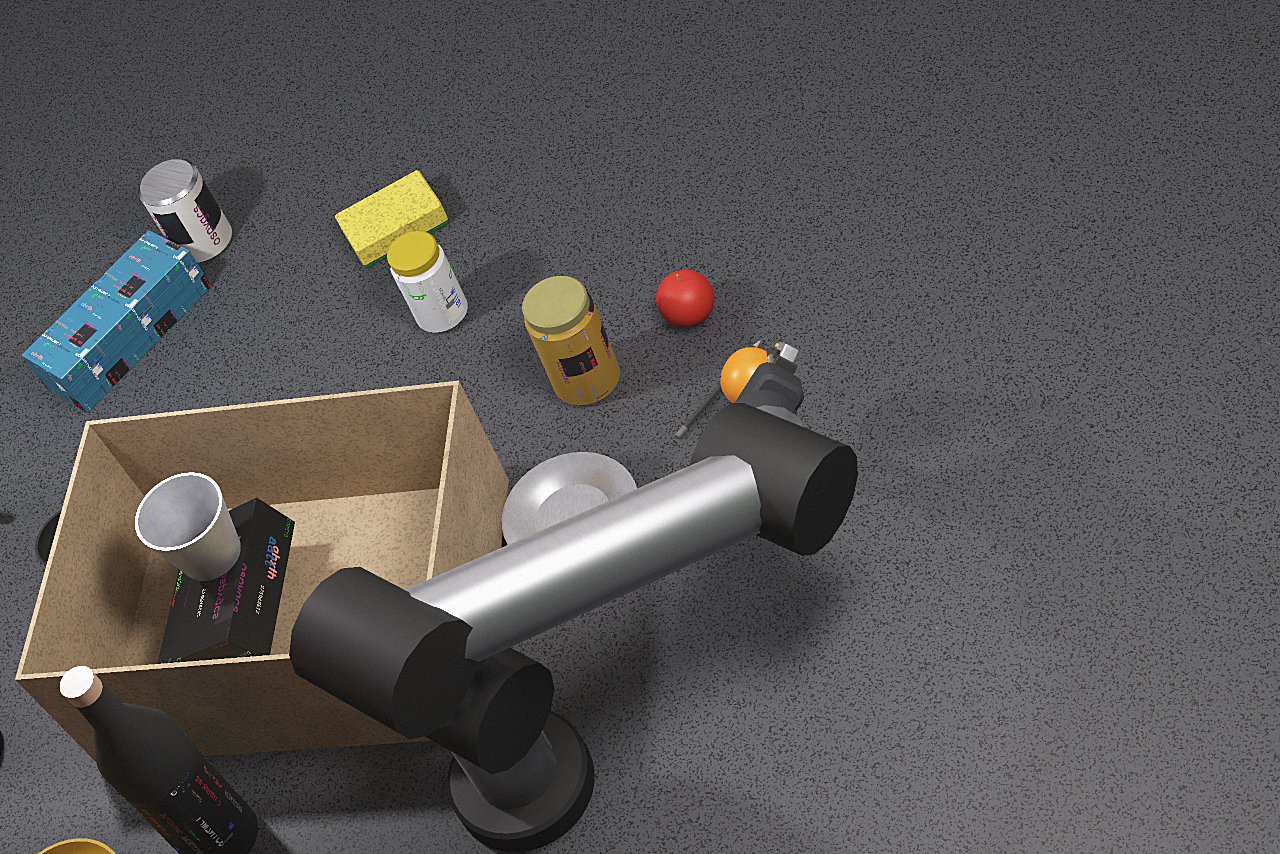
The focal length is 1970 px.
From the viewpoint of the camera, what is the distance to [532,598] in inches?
62.28

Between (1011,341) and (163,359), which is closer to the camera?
(1011,341)

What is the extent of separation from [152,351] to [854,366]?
32.70 inches

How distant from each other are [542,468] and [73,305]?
63.1 centimetres

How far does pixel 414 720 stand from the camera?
5.050ft

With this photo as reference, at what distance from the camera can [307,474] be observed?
6.753 feet

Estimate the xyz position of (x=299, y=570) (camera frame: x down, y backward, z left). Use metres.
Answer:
(0.149, -2.045, 0.353)

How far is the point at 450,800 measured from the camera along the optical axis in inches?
71.11

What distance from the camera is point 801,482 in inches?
64.79

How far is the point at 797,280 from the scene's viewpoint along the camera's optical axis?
2.12m

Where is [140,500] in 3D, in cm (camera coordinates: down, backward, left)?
(7.8, -209.8, 53.1)

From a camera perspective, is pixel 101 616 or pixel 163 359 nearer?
pixel 101 616

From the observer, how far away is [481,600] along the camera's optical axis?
156.7 cm

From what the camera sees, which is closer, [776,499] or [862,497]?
[776,499]

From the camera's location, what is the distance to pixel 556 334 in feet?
6.55

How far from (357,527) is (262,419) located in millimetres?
160

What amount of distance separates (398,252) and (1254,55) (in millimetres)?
960
